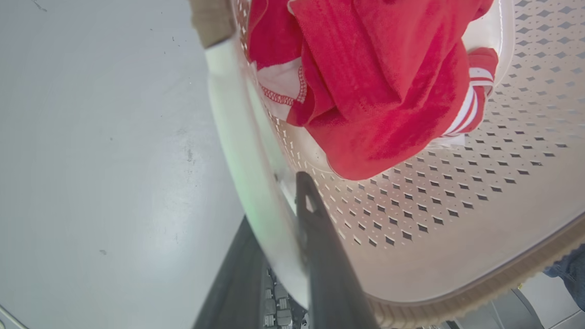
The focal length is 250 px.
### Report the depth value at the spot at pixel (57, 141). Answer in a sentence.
It's about 38.0 cm away.

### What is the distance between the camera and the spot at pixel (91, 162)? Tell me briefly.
Roughly 39.1 cm.

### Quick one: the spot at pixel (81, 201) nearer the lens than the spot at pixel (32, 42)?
Nope.

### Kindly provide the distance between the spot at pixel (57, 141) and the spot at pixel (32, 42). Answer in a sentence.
It comes to 14.5 cm.

